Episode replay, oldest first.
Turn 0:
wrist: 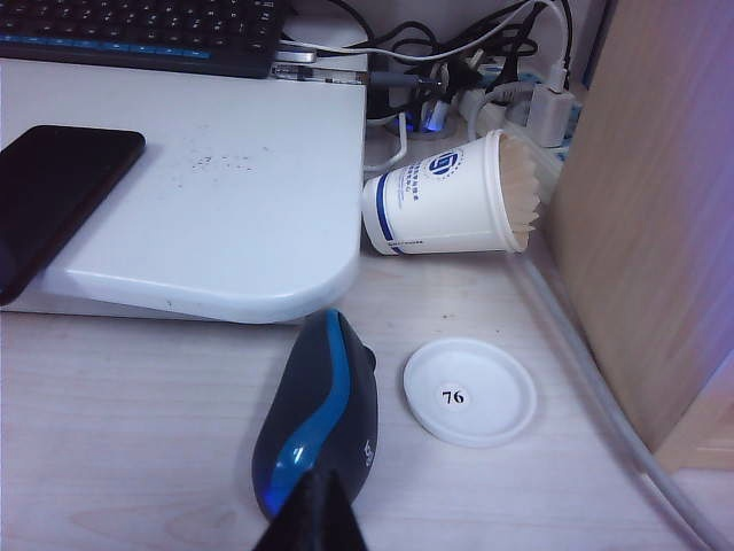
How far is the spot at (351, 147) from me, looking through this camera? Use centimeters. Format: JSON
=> {"value_cm": 37.0}
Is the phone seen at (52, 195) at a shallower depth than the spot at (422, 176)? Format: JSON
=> {"value": true}
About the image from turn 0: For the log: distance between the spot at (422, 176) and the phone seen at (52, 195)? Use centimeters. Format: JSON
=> {"value_cm": 20.6}
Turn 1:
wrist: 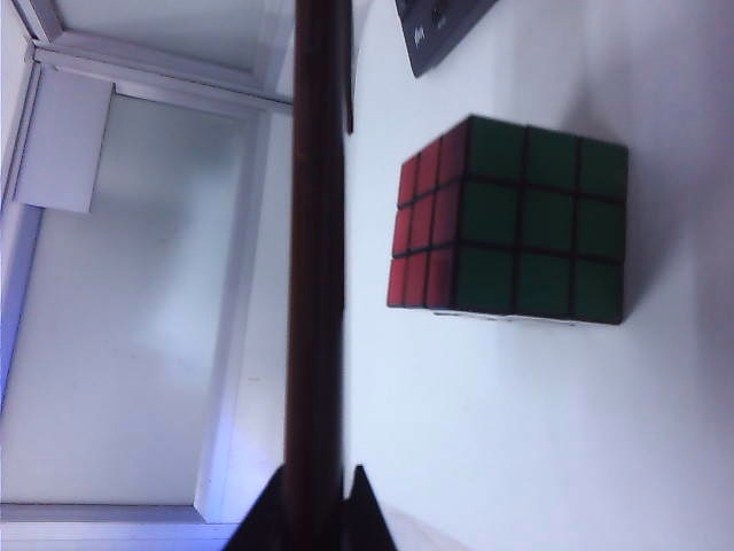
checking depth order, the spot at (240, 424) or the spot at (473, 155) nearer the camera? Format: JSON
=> {"value": "spot at (473, 155)"}
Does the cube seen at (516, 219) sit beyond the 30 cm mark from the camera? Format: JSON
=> {"value": false}
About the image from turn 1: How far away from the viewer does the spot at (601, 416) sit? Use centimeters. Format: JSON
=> {"value_cm": 16.9}
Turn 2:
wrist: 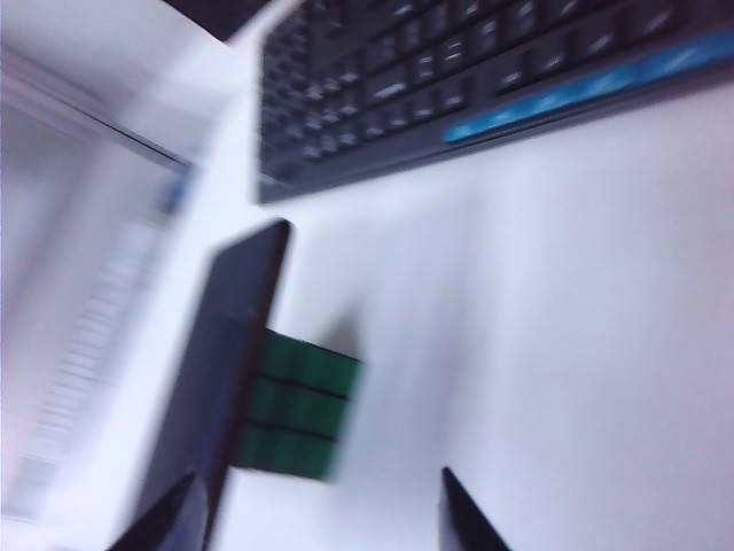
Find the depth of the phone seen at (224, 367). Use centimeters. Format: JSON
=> {"value_cm": 21.5}
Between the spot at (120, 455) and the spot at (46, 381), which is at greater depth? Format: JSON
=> {"value": "spot at (46, 381)"}
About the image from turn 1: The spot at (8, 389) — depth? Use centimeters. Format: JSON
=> {"value_cm": 62.4}
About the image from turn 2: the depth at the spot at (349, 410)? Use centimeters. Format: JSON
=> {"value_cm": 24.9}
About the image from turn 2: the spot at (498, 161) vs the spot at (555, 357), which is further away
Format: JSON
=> {"value": "spot at (498, 161)"}
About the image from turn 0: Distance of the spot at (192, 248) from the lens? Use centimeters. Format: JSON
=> {"value_cm": 27.0}
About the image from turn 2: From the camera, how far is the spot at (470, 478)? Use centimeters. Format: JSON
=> {"value_cm": 19.2}
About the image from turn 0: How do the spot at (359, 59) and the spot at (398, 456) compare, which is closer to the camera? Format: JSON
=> {"value": "spot at (398, 456)"}
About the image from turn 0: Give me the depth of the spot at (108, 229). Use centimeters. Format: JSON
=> {"value_cm": 27.7}
